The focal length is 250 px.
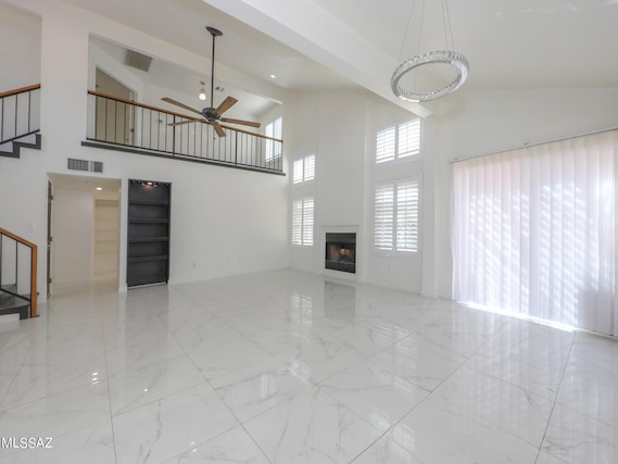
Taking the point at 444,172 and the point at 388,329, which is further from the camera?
the point at 444,172

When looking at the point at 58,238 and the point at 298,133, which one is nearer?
the point at 58,238

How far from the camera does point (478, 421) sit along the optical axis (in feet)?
6.00

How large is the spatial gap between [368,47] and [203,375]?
14.7ft

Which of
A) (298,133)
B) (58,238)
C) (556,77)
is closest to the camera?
(556,77)

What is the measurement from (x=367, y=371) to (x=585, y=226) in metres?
3.58

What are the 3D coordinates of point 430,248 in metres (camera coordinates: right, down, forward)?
(2.42, 0.32, 5.10)

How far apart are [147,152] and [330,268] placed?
543 centimetres

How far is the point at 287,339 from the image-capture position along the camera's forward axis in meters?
3.08

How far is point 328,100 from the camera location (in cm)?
752

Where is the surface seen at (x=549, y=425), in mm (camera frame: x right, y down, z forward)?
(1689, 1362, 1816)

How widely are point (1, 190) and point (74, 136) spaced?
1.49 metres

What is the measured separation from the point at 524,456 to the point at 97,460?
2508mm

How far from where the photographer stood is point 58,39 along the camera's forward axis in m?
4.78

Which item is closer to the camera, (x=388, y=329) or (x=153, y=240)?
(x=388, y=329)

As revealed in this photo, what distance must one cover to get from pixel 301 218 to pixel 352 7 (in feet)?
18.9

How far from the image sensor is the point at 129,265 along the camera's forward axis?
5475 mm

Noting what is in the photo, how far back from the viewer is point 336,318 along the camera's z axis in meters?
3.85

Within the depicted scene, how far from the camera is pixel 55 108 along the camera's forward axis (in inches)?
187

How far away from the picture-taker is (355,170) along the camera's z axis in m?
6.67

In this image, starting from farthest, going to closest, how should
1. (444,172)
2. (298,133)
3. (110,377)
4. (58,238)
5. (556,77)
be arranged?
(298,133) → (58,238) → (444,172) → (556,77) → (110,377)

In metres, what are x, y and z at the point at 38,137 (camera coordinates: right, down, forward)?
(-4.90, -1.71, 4.51)

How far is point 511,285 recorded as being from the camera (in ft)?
13.5
